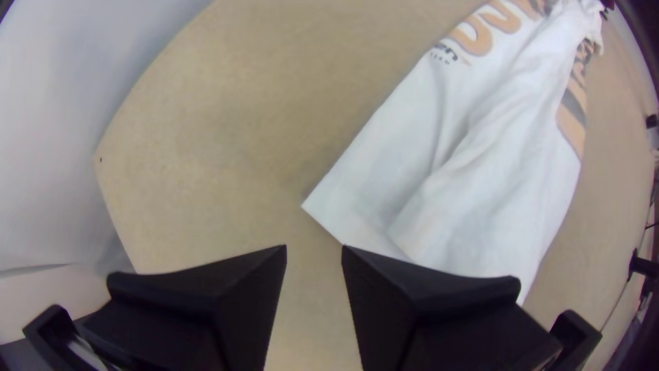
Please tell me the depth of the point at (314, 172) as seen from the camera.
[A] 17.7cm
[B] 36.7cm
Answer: A
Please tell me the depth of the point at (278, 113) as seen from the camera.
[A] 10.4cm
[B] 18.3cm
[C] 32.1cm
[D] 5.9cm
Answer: B
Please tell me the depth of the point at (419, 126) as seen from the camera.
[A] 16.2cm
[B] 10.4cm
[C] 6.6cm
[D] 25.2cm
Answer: A
